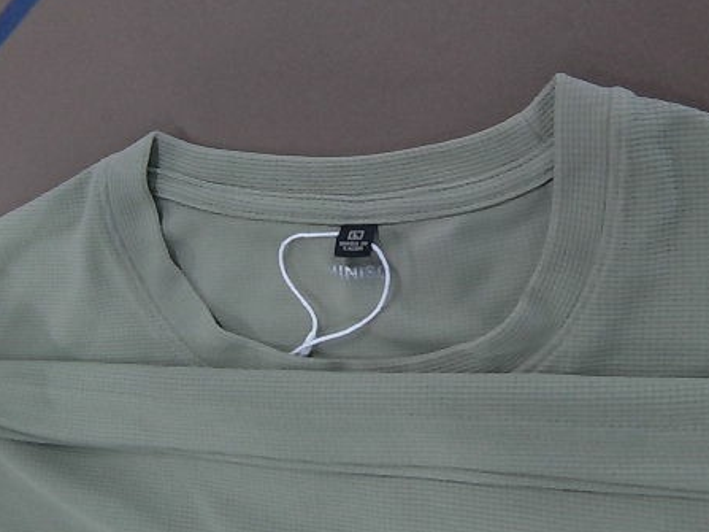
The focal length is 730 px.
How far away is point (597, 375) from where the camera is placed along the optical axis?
0.248 m

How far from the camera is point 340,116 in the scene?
10.99 inches

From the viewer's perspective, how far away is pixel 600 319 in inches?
9.60

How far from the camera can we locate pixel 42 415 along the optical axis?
0.326 m

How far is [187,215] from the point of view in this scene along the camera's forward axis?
11.94 inches

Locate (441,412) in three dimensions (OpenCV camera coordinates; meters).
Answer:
(0.031, 0.052, 0.261)

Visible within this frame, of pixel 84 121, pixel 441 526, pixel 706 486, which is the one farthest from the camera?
pixel 84 121

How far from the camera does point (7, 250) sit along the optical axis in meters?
0.330

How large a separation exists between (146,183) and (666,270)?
204mm

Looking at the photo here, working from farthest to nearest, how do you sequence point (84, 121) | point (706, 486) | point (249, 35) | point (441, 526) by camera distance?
point (84, 121), point (249, 35), point (441, 526), point (706, 486)

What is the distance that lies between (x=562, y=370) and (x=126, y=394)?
175 mm

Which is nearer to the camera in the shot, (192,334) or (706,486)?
(706,486)

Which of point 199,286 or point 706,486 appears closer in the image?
point 706,486

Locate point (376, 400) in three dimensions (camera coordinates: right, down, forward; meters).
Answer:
(0.008, 0.049, 0.270)

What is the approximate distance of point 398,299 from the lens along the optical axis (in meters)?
0.272

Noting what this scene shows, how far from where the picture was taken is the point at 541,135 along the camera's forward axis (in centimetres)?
24.7

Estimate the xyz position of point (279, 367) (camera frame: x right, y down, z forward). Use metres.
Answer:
(-0.029, 0.040, 0.292)

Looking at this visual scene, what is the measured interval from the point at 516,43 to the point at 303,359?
0.466 feet

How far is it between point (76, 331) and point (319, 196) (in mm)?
125

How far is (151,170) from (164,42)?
53mm

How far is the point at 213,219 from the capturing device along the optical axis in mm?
299

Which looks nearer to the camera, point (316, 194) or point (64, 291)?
point (316, 194)

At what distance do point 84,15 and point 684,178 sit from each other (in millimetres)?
247
